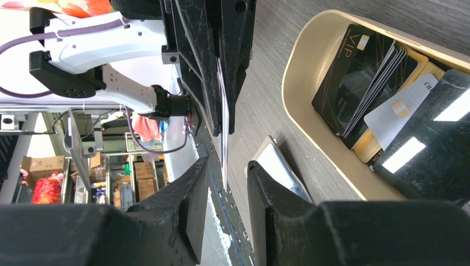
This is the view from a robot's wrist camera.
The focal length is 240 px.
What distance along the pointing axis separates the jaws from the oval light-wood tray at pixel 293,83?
0.122m
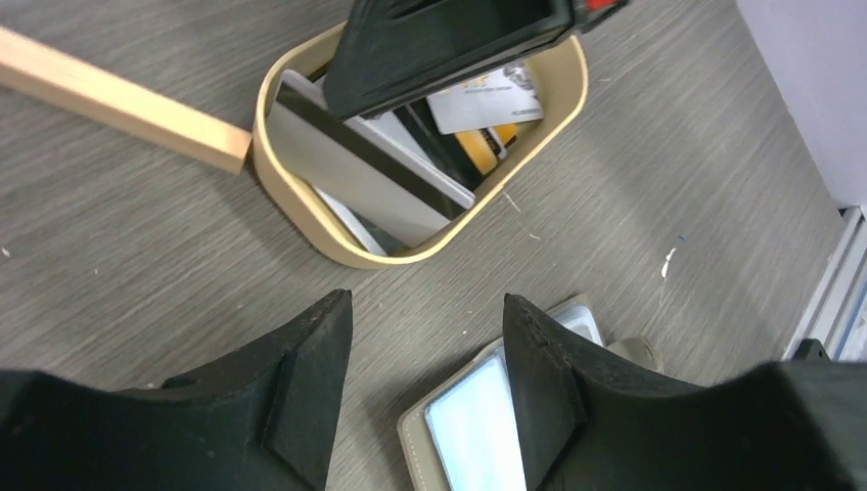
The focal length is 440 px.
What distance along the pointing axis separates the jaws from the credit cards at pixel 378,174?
0.065m
